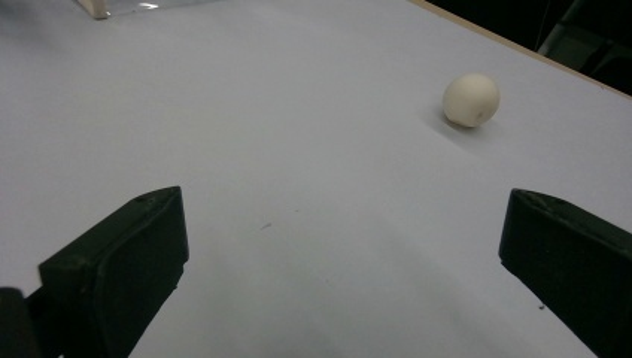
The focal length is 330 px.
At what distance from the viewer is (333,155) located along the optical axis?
0.209m

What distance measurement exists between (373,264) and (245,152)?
0.331 feet

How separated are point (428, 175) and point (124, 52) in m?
0.250

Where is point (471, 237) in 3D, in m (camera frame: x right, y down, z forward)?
(0.088, 0.033, 0.181)

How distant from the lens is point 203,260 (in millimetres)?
149

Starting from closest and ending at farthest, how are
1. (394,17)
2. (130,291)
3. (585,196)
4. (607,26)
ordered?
(130,291)
(585,196)
(394,17)
(607,26)

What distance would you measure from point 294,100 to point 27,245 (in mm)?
175

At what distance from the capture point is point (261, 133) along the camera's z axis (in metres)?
0.214

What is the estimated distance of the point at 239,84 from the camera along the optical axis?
0.818 ft

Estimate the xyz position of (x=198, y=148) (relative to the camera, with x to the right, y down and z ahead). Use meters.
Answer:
(-0.071, -0.018, 0.197)

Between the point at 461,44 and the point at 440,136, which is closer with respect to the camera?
the point at 440,136

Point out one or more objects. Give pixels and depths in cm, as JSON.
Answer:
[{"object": "ball", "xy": [470, 99], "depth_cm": 23.3}]

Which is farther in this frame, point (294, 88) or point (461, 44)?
point (461, 44)

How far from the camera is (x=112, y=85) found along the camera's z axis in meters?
0.226

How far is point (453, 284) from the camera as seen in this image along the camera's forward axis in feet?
0.524

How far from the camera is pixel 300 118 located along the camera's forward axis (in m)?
0.231

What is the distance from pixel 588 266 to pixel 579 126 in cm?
28.2

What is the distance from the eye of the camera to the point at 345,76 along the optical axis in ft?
0.916
